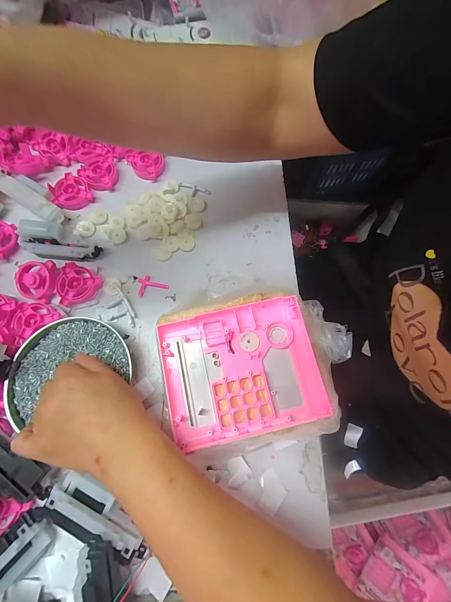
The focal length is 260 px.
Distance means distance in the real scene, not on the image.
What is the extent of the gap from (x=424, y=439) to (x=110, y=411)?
0.393 m

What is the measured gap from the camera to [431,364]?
20.4 cm

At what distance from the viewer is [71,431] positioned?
0.218 metres

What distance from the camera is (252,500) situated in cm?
27.9

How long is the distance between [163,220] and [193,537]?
1.124 ft

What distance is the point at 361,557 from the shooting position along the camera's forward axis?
718mm

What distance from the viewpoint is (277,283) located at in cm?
35.1

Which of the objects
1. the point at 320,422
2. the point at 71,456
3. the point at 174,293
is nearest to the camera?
the point at 71,456

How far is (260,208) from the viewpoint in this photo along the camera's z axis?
391mm

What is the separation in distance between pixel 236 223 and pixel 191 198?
2.98 inches

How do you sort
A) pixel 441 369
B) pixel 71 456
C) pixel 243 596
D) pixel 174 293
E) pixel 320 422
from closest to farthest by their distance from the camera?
pixel 243 596 < pixel 441 369 < pixel 71 456 < pixel 320 422 < pixel 174 293

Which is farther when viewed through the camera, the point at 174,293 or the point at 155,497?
the point at 174,293

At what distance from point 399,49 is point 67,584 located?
536 mm

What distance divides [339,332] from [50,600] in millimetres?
392

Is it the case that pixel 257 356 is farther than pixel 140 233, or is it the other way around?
pixel 140 233

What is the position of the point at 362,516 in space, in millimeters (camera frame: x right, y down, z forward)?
(260, 407, 496)

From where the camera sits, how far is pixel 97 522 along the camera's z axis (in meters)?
0.238

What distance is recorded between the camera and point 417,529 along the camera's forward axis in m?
0.698

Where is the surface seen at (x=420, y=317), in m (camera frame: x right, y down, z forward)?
(0.157, 0.013, 0.211)

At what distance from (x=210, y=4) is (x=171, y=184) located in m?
0.267

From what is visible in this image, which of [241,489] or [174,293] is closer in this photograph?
[241,489]

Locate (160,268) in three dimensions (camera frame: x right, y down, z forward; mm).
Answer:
(-89, -44, 358)

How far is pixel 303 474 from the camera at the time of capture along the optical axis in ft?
0.956
